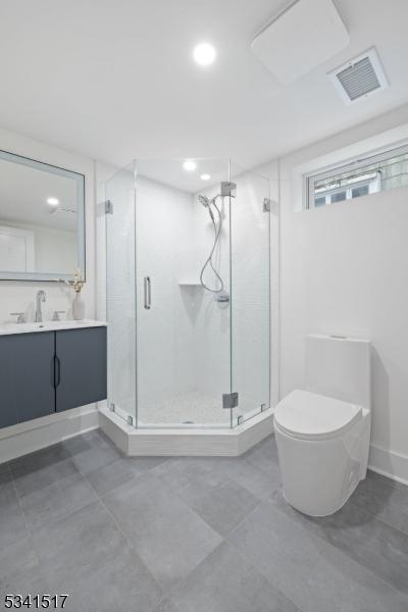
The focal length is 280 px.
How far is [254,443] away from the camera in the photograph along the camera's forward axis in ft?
7.04

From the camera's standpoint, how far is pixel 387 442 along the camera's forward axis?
183 centimetres

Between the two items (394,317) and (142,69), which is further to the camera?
(394,317)

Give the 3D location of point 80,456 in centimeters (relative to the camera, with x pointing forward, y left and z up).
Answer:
(203, 91, -110)

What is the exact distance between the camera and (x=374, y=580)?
1.14 m

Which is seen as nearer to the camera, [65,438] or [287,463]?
[287,463]

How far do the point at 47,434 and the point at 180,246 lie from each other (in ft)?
6.44

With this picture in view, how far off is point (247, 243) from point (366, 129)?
1.12m

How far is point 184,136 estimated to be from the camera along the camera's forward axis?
207 cm

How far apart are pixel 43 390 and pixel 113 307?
0.88m

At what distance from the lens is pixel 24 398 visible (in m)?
1.75

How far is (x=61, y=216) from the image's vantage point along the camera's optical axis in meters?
2.26

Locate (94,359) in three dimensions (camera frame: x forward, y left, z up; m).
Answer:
(2.05, 0.81, -0.40)

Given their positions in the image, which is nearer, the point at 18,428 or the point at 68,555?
the point at 68,555

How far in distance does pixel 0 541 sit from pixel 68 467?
0.57m

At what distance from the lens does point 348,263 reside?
1.99 metres

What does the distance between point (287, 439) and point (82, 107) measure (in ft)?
7.63

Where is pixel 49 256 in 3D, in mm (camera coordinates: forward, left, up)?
(2195, 1225, 392)

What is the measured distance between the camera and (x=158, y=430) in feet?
6.68

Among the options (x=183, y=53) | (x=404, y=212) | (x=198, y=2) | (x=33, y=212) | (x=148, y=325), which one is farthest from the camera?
(x=148, y=325)

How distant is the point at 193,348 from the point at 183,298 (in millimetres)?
525

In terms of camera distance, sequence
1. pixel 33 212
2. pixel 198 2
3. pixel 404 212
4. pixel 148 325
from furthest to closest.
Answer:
pixel 148 325, pixel 33 212, pixel 404 212, pixel 198 2

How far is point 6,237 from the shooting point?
2.00 metres
